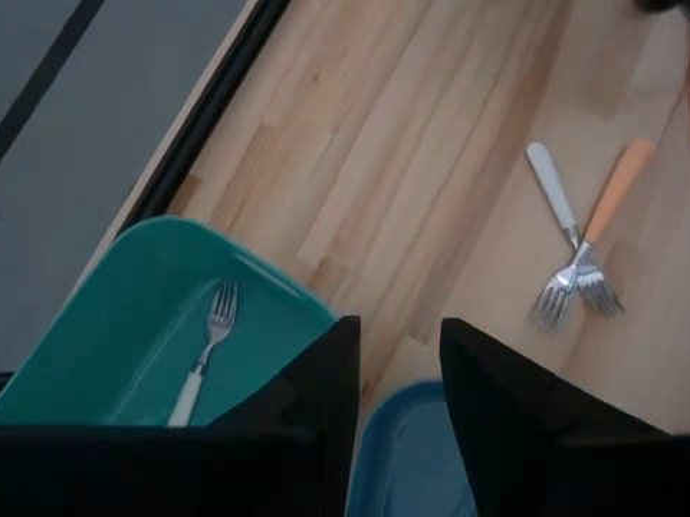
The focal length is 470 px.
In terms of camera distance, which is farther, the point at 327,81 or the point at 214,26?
the point at 214,26

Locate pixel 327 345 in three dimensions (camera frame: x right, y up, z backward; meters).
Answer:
(-0.003, -0.016, -0.088)

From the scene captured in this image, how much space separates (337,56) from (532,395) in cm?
45.6

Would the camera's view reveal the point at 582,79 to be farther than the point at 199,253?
Yes

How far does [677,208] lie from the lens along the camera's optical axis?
0.41 m

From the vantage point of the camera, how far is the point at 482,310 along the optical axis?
406mm

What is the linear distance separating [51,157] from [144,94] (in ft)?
1.09

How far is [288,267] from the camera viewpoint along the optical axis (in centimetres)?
42.8

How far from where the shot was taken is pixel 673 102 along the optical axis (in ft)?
1.40

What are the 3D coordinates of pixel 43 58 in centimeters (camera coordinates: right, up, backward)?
(-93.4, 62.3, -147.9)

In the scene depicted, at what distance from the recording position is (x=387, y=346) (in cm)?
40.7

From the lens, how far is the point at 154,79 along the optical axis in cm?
143.1

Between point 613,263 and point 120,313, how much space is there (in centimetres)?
41.5

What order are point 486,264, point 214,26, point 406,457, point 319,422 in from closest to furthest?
point 319,422 → point 406,457 → point 486,264 → point 214,26

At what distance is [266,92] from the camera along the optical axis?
0.46 m

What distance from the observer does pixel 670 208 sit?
1.339 ft

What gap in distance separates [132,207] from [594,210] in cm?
42.2
